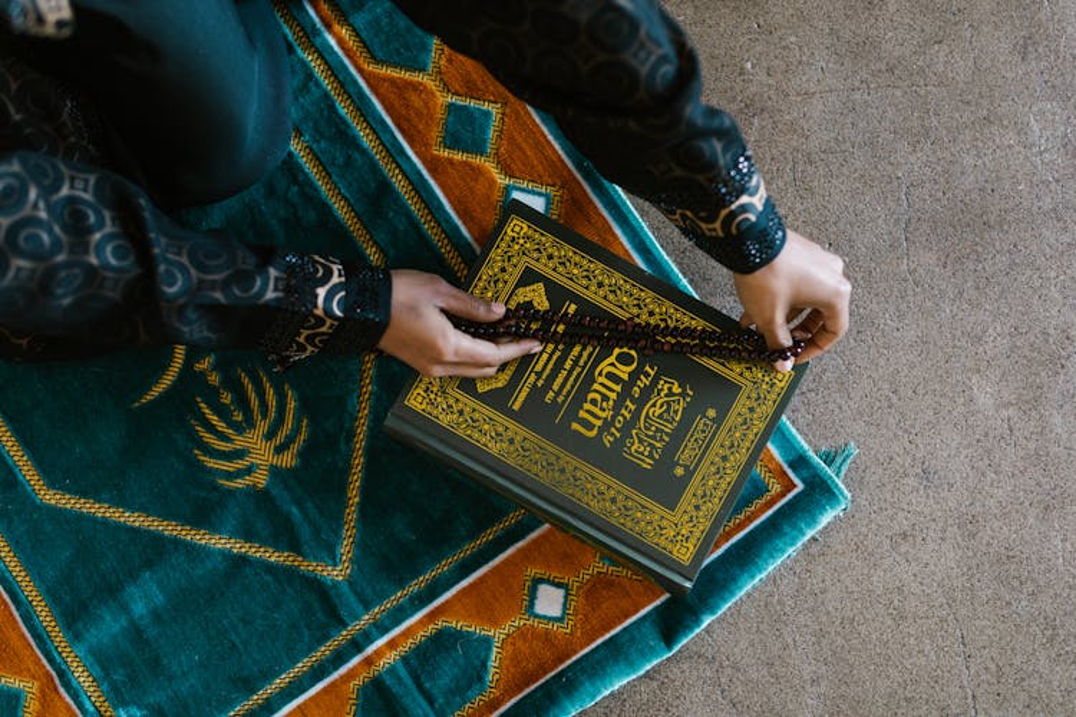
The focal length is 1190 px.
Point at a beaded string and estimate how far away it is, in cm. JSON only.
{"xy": [627, 334], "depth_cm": 82.8}
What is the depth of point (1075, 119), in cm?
95.3
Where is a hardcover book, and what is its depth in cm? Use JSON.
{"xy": [601, 409], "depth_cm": 82.6}
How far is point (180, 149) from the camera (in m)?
0.799
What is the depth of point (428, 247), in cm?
92.0
